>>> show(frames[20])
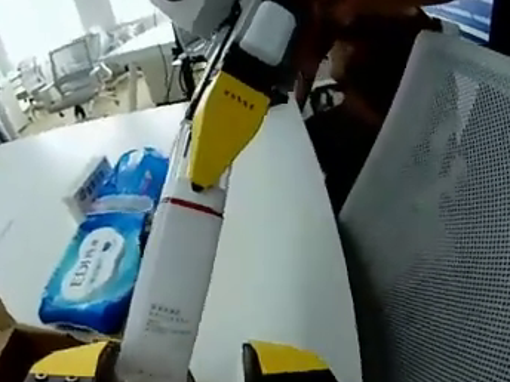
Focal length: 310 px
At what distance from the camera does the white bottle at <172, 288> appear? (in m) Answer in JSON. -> {"result_m": 0.11}
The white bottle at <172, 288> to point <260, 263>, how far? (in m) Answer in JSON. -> {"result_m": 0.25}
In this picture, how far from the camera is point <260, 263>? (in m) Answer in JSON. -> {"result_m": 0.36}
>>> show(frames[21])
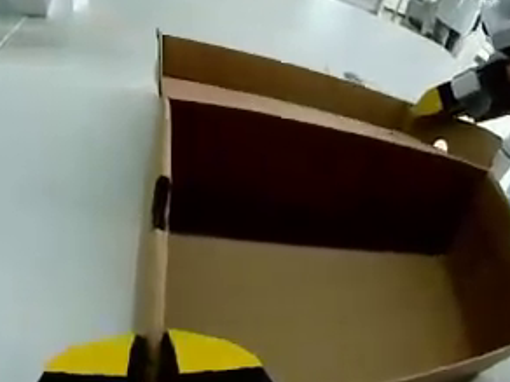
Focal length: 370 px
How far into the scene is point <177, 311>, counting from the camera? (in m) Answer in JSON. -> {"result_m": 0.20}
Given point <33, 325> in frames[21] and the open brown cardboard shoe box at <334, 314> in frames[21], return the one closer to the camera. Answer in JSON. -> {"result": "point <33, 325> in frames[21]"}
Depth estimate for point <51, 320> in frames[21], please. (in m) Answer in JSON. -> {"result_m": 0.17}
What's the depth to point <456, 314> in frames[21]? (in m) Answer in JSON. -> {"result_m": 0.28}
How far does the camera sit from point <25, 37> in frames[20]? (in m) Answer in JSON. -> {"result_m": 3.83}
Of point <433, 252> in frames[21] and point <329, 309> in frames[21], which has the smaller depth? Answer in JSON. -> {"result": "point <329, 309> in frames[21]"}
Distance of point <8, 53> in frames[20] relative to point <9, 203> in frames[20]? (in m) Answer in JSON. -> {"result_m": 5.57}
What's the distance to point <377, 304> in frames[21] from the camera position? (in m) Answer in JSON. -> {"result_m": 0.26}
